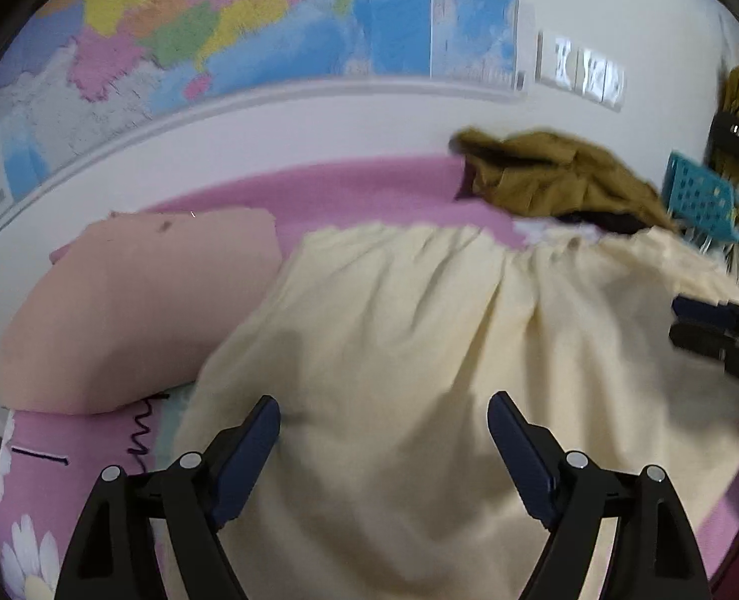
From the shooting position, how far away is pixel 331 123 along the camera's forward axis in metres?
0.329

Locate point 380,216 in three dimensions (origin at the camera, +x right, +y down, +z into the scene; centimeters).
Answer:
(1.2, -9.5, 34.3)

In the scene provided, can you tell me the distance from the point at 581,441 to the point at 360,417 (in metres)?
0.100

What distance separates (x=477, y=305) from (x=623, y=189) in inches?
15.30

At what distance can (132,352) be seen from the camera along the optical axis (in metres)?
0.155

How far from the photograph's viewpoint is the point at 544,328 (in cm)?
15.0

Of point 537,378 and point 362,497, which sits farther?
point 537,378

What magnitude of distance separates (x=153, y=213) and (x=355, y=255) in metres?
0.291

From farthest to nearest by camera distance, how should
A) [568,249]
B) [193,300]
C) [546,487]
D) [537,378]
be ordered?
[568,249] > [193,300] > [537,378] > [546,487]

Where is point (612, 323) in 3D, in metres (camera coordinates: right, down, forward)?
(0.152, 0.013, 0.150)

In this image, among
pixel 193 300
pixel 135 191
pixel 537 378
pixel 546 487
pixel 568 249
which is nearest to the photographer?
pixel 546 487

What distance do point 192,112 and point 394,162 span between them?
0.265 meters

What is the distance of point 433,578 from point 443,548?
1.2 centimetres

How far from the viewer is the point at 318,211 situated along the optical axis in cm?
36.2

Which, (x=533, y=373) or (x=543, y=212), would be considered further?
(x=543, y=212)

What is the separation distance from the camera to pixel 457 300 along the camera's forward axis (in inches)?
5.98

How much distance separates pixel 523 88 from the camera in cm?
33.6

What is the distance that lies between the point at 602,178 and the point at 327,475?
18.95 inches

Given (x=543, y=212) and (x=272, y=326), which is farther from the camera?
(x=543, y=212)

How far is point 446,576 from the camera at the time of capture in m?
0.069

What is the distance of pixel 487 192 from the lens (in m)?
0.349

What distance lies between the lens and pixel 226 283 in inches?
7.91

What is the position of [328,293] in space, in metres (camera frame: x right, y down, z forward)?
(-0.020, -0.003, 0.153)
